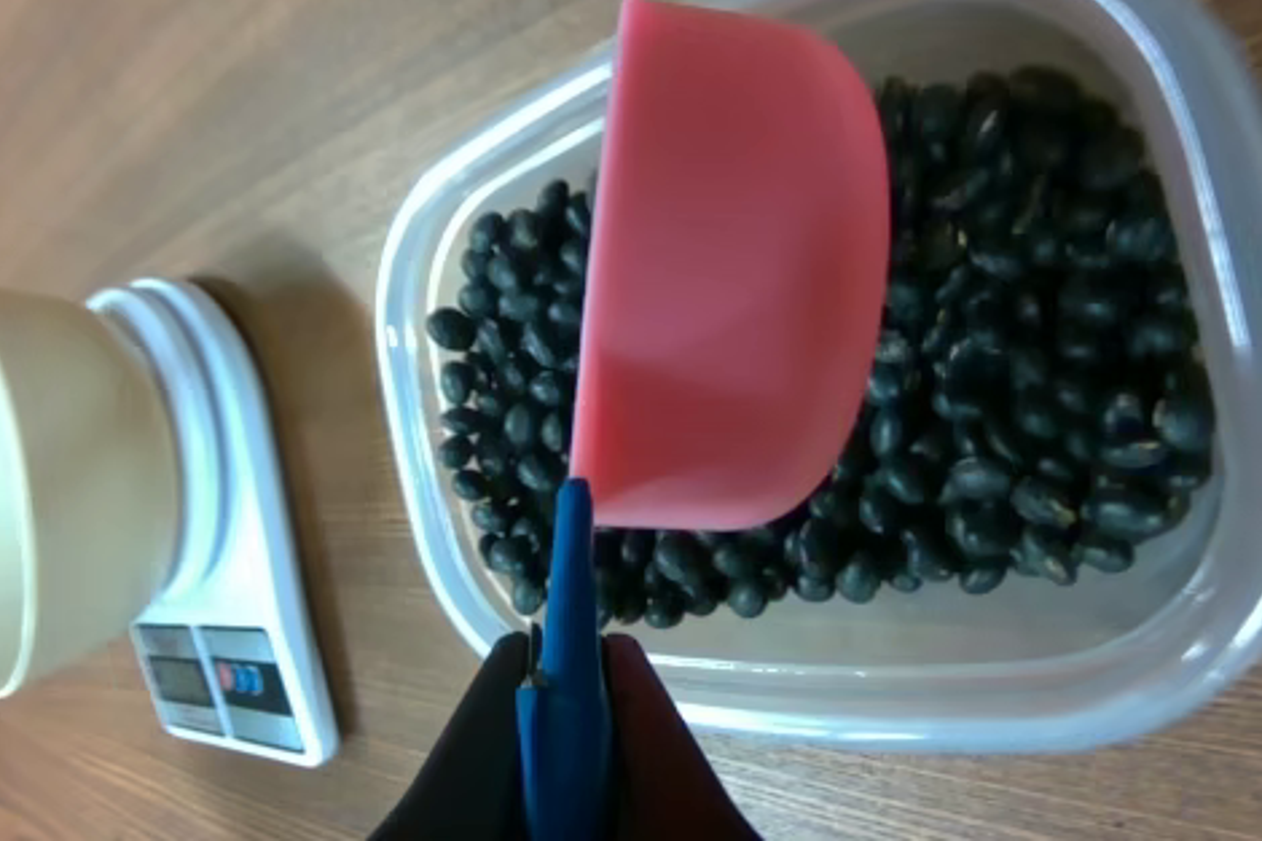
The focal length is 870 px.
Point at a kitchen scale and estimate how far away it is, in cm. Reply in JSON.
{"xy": [224, 643], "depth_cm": 38.0}
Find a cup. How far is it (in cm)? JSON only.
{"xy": [33, 433], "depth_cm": 29.3}
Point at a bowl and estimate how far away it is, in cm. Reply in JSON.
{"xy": [1043, 667], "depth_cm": 12.0}
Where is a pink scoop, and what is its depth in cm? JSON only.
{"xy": [745, 184], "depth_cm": 11.2}
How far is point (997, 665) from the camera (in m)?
0.126
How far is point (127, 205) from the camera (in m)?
0.450
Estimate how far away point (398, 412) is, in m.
0.196
